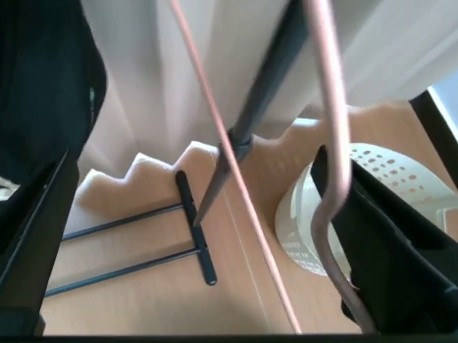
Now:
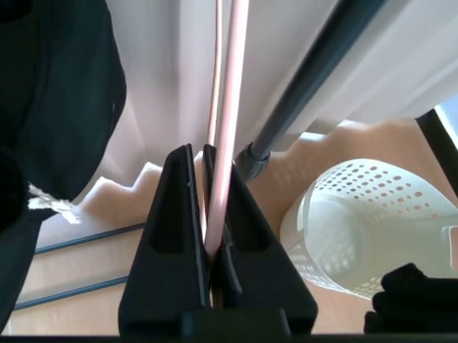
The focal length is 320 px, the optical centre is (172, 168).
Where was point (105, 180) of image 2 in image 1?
[96, 173]
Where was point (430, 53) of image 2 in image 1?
[422, 31]
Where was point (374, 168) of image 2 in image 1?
[367, 152]
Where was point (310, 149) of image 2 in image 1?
[303, 135]
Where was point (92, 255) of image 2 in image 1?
[86, 249]
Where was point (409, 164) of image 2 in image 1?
[403, 147]
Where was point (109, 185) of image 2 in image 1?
[100, 177]
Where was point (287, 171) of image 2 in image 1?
[281, 159]
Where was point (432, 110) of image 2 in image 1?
[425, 91]
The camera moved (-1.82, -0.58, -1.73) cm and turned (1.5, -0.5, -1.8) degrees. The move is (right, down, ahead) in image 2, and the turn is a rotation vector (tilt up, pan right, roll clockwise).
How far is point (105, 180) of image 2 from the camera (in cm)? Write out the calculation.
Match in image 1: (96, 173)
Lens distortion: small
Corrected for the turn = (96, 173) rotated by (-1.5, 0.5, 1.8) degrees = (99, 179)
Disparity in x = 99 - 105 = -6 px, too small to triangulate
Depth by eye ≈ 118.5 cm
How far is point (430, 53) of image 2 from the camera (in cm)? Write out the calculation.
Match in image 1: (422, 31)
Lens distortion: small
Corrected for the turn = (422, 31) rotated by (-1.5, 0.5, 1.8) degrees = (428, 48)
Disparity in y = 48 - 53 = -5 px, too small to triangulate
Depth by eye ≈ 72.5 cm
